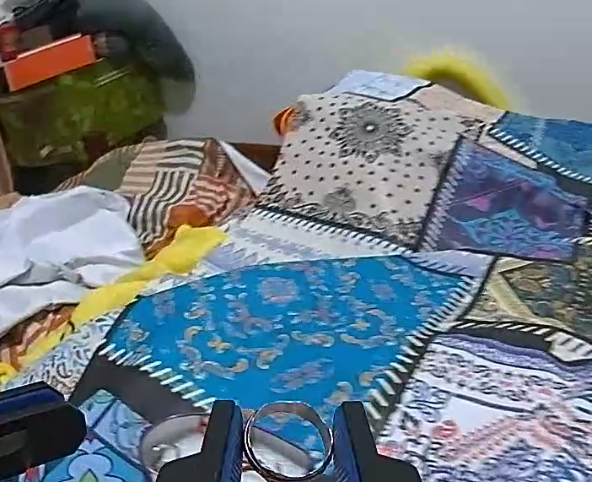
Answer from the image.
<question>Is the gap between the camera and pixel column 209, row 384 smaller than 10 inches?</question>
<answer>No.</answer>
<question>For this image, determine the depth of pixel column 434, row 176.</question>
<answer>25.2 inches.</answer>
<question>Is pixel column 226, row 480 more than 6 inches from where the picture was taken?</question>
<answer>No.</answer>
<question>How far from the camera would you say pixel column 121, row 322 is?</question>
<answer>15.9 inches.</answer>
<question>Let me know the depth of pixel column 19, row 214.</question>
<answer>35.0 inches.</answer>
